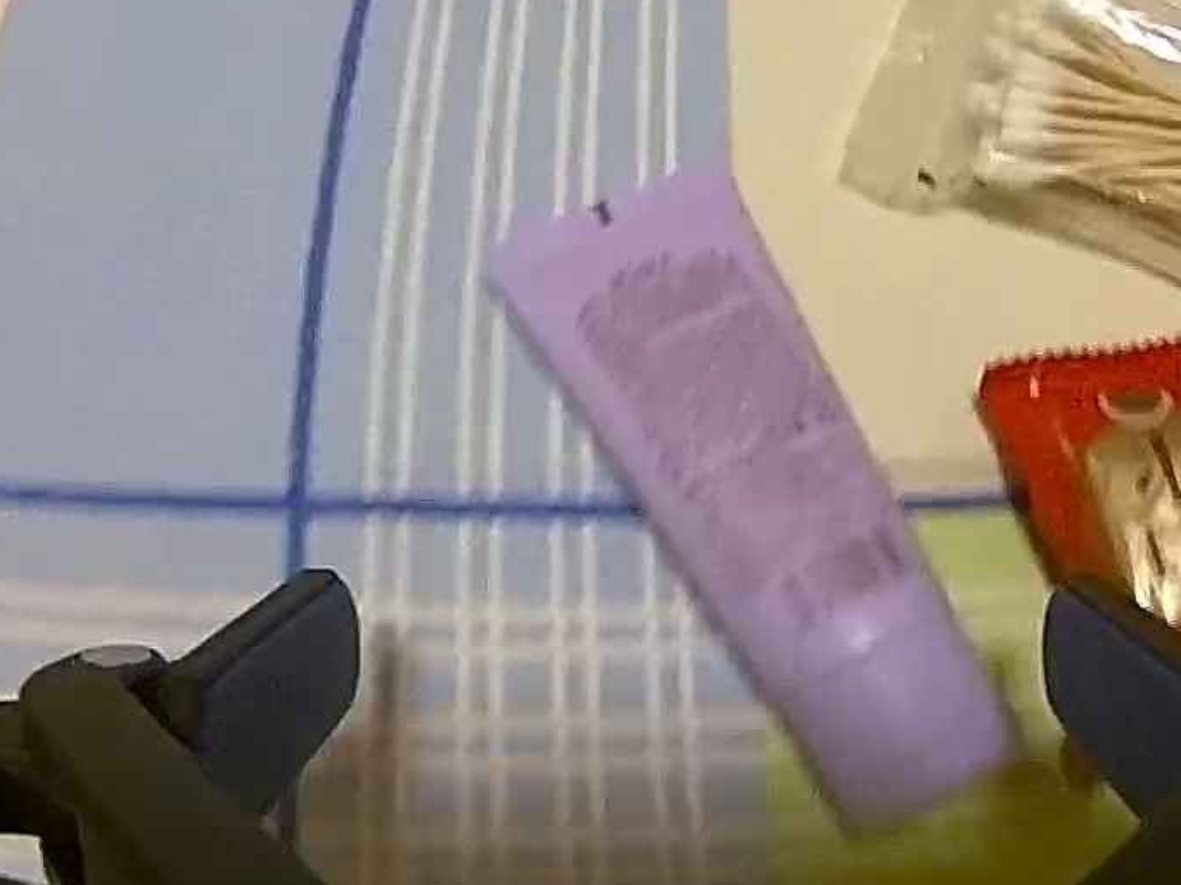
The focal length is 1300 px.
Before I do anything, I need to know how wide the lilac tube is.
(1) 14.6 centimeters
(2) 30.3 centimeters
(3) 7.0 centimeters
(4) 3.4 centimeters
4
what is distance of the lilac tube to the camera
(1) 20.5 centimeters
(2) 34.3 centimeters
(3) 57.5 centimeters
1
